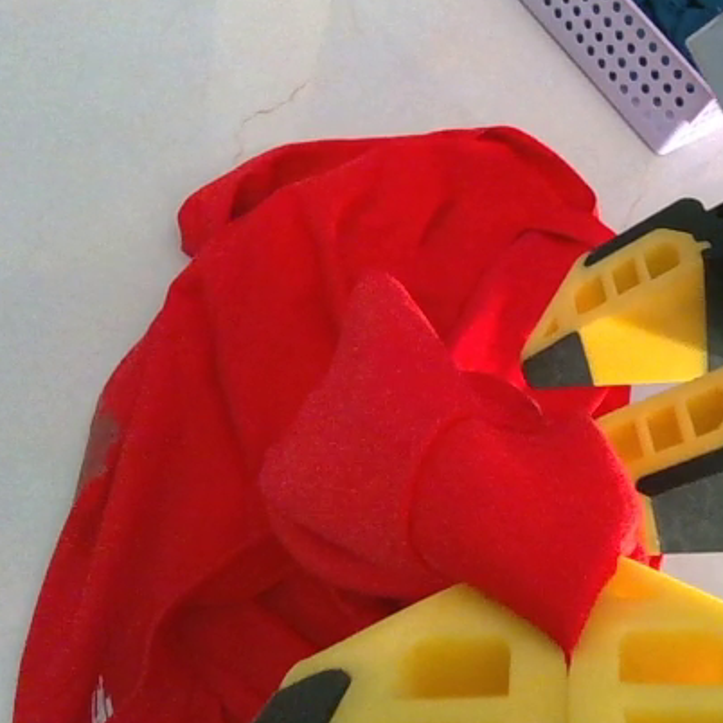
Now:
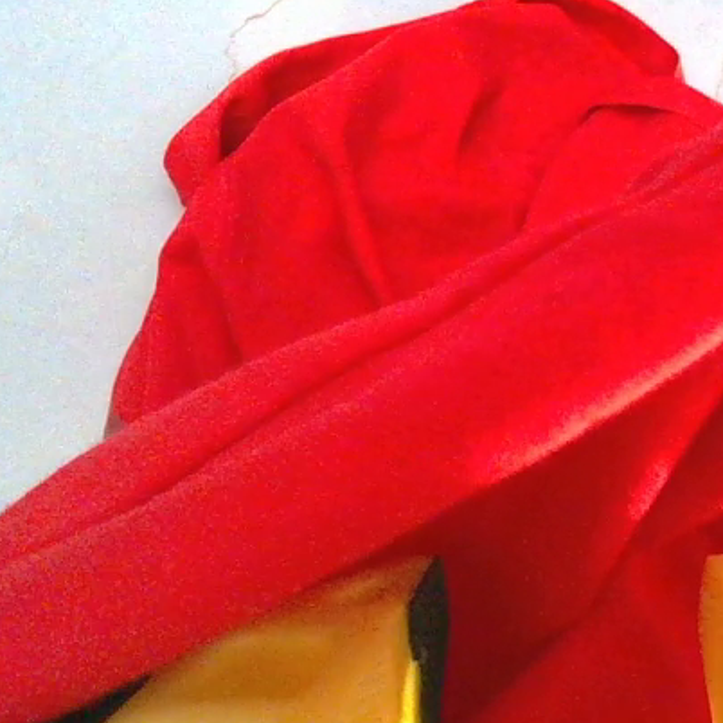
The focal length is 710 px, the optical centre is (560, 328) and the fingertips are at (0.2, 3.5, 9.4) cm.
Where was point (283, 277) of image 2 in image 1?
[269, 320]
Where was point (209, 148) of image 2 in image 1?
[222, 210]
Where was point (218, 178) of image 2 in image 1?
[228, 235]
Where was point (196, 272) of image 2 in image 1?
[198, 305]
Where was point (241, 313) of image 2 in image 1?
[233, 342]
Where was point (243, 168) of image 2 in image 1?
[250, 231]
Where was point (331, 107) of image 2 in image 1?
[326, 197]
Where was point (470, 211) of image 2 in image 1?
[423, 292]
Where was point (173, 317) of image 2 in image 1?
[173, 336]
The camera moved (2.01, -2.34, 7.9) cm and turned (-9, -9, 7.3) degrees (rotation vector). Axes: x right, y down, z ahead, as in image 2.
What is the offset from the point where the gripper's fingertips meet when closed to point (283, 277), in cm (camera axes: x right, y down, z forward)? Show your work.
Match in image 1: (269, 320)
Lens distortion: small
With the camera's turn undone = (269, 320) rotated by (9, 9, -7.3) degrees = (384, 240)
Shift in x = 384 - 283 = 101 px
Pixels from centre = 384 - 560 = -176 px
Depth = (focal length * move right - pixels from centre * move ahead) / shift = (710 * 2.01 - (-176) * 7.9) / 101 = (1427.1 - (-1390.4)) / 101 = 2817.5 / 101 = 27.9 cm
Right of the camera = (x - centre x) * depth / focal length = (283 - 560) * 27.9 / 710 = -10.9 cm
Down from the camera = (y - centre y) * depth / focal length = (277 - 328) * 27.9 / 710 = -2.0 cm
From the fingertips = (right, down, depth) - fingertips = (-10.9, -2.0, 27.9) - (0.2, 3.5, 9.4) = (-11.1, -5.5, 18.5) cm
Would the fingertips close on that exact spot? no
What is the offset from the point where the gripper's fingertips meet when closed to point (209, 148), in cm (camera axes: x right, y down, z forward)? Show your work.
Match in image 1: (222, 210)
Lens distortion: small
With the camera's turn undone = (222, 210) rotated by (9, 9, -7.3) degrees = (323, 139)
Shift in x = 323 - 209 = 114 px
Pixels from centre = 323 - 560 = -237 px
Depth = (focal length * move right - pixels from centre * move ahead) / shift = (710 * 2.01 - (-237) * 7.9) / 114 = (1427.1 - (-1872.3)) / 114 = 3299.4 / 114 = 28.9 cm
Right of the camera = (x - centre x) * depth / focal length = (209 - 560) * 28.9 / 710 = -14.3 cm
Down from the camera = (y - centre y) * depth / focal length = (148 - 328) * 28.9 / 710 = -7.3 cm
From the fingertips = (right, down, depth) - fingertips = (-14.3, -7.3, 28.9) - (0.2, 3.5, 9.4) = (-14.5, -10.8, 19.5) cm
Would the fingertips close on that exact spot? no
